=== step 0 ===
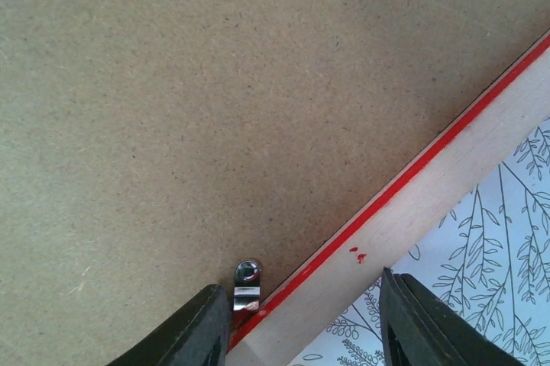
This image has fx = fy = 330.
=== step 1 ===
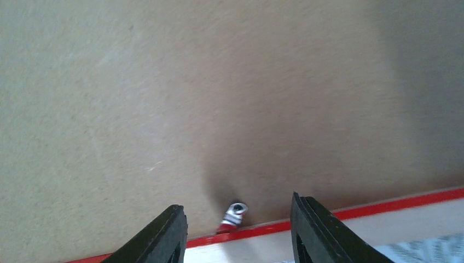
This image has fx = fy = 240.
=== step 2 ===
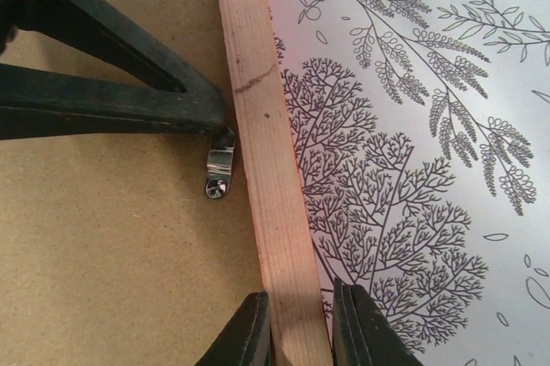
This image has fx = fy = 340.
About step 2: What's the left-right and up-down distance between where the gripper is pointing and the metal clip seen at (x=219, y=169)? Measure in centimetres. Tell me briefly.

2.5 cm left and 3.3 cm up.

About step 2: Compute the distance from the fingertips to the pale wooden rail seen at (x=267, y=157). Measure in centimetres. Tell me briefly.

About 4.4 cm.

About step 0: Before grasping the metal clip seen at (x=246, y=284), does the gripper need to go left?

Yes.

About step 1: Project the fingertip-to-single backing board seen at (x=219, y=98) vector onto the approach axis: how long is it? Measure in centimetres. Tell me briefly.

Something like 3.9 cm.

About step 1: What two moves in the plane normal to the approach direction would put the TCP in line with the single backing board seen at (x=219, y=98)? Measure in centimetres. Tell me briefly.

Shift 1.0 cm left and 3.8 cm up.

